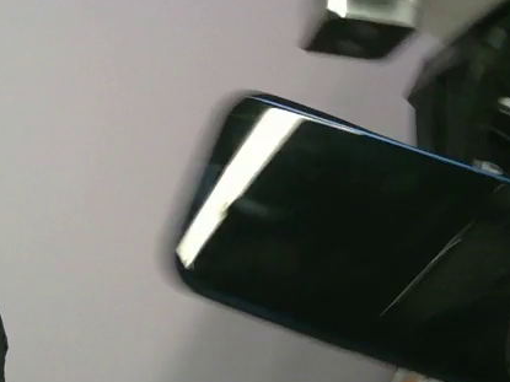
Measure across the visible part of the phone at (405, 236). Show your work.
True size ≈ 7.4 cm
Endpoints: (363, 354), (434, 155)
Size in pixels = √((434 − 363)² + (354 − 155)²) = 211 px
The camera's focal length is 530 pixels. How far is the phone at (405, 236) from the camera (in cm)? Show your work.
Distance = focal length × true size / size in pixels = 530 × 7.4 / 211 = 18.6 cm
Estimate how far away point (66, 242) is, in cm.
49.5
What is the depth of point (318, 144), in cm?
18.7
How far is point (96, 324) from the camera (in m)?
0.499
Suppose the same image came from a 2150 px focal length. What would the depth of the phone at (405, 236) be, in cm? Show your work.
Distance = focal length × true size / size in pixels = 2150 × 7.4 / 211 = 75.4 cm
